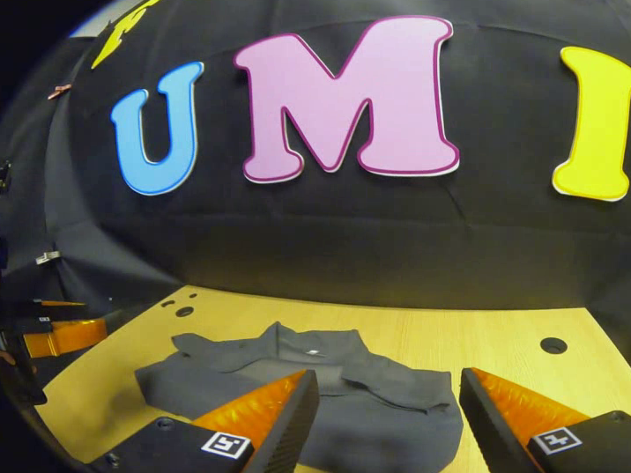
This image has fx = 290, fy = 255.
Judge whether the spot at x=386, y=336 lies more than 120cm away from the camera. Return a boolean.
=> False
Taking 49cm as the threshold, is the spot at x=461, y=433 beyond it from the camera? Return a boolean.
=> False
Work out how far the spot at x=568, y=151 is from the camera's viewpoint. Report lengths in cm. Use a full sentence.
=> Measured from the camera, the spot at x=568, y=151 is 27.9cm away.
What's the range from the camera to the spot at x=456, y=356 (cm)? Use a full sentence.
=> The spot at x=456, y=356 sits 39.0cm from the camera.
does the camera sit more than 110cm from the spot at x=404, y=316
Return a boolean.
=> False
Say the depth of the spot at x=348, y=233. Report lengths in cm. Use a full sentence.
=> The spot at x=348, y=233 has a depth from the camera of 50.0cm.
